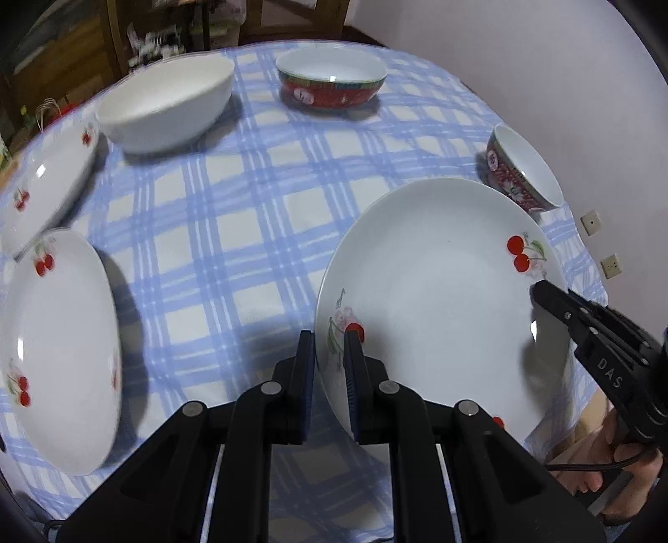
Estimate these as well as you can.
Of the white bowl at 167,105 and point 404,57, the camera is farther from point 404,57.
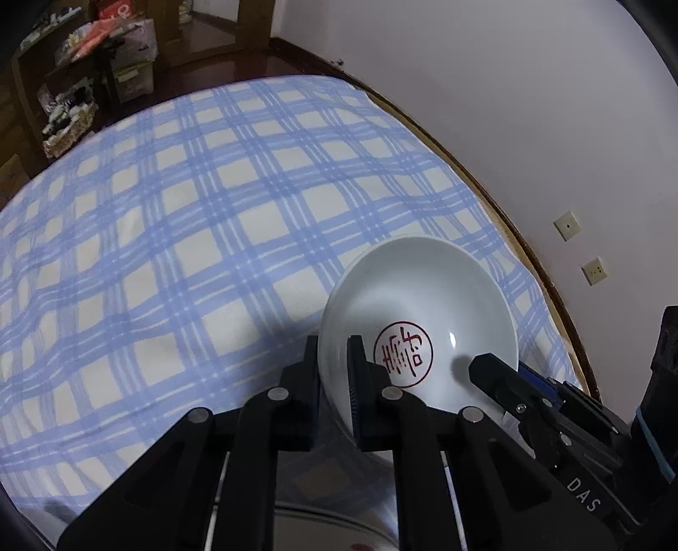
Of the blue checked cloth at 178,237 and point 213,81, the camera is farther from point 213,81.
